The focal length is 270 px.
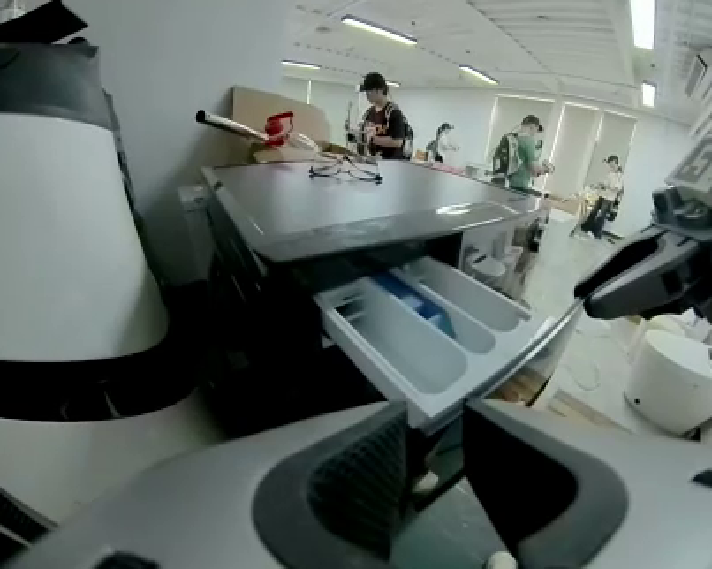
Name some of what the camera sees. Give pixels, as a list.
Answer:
- drawer (431, 327)

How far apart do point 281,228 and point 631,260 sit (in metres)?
0.348

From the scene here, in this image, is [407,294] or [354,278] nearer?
[407,294]

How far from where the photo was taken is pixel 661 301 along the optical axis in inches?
4.60

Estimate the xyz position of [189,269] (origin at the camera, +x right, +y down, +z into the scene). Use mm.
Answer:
(-980, -80, 1536)

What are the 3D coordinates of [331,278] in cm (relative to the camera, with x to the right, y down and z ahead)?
(-2.1, -0.5, 23.0)

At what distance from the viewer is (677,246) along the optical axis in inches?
4.40

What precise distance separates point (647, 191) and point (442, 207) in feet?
17.989

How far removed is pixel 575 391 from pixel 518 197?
156.0cm

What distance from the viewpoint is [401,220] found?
11.58 inches

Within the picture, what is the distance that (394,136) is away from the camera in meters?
2.246

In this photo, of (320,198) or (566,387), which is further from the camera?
(566,387)

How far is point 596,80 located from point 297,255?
217.35 inches

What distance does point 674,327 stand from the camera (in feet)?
3.320

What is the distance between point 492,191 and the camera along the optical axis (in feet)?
1.652

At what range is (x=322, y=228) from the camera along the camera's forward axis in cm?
26.4

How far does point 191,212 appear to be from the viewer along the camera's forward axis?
3.237 feet
